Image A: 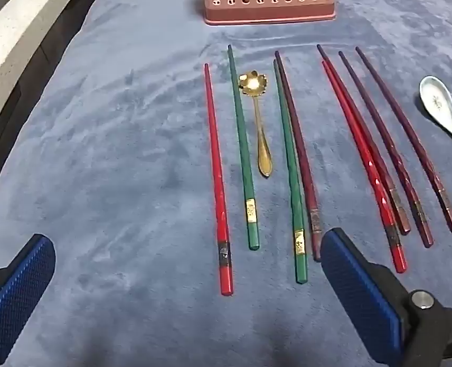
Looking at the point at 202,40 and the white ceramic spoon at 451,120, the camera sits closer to the white ceramic spoon at 451,120.
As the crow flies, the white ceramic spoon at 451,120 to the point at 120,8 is 49.2 centimeters.
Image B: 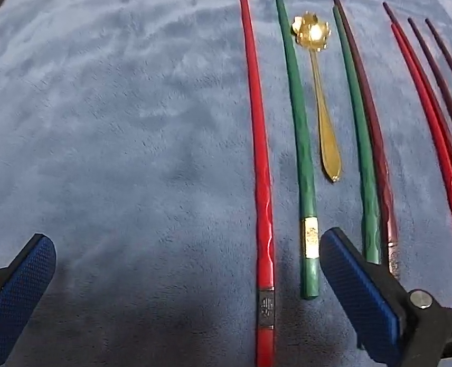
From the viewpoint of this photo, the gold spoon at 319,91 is 19.1 centimeters away.
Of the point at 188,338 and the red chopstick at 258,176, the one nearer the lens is the point at 188,338.
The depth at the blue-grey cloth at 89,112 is 16.0 centimeters.
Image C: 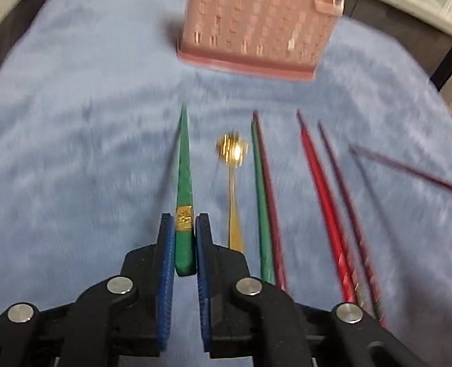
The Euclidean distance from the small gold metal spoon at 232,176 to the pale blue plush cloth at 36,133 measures 18.0 centimeters.
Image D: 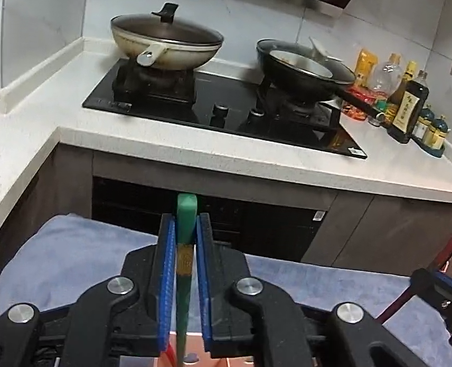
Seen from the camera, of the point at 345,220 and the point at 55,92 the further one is the point at 345,220.
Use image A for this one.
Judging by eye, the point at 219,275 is 22.8 centimeters from the camera.
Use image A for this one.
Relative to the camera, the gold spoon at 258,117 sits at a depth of 30.1 centimeters.
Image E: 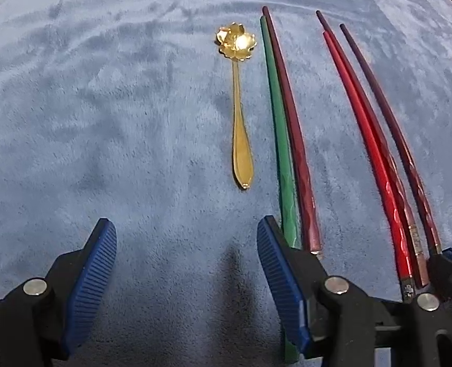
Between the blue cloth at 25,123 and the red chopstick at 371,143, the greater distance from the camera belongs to the red chopstick.
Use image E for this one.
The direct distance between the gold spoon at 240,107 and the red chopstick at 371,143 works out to 9.3 centimeters.
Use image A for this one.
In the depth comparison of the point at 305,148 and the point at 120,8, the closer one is the point at 305,148.
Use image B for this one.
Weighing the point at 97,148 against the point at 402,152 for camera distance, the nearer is the point at 97,148.
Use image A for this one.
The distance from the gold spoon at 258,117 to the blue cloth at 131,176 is 12.9 centimeters.
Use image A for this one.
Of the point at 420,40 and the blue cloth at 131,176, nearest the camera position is the blue cloth at 131,176.
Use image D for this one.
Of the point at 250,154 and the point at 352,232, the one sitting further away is the point at 352,232.
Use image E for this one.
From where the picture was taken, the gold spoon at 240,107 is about 19.3 centimeters away.
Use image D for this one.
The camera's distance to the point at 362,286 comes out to 51.6 centimeters.
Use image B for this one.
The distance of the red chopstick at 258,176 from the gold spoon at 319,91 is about 7.3 centimeters.
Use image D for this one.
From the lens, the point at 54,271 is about 39.6 centimeters away.
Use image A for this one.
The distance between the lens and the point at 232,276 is 22.8 centimeters.
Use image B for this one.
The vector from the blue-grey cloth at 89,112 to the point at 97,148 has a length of 2.2 centimeters.
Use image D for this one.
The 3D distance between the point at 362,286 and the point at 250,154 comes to 36.4 centimeters.
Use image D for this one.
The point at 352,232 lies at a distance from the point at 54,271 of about 77.6 centimeters.
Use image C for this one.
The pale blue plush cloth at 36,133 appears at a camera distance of 25.1 centimeters.
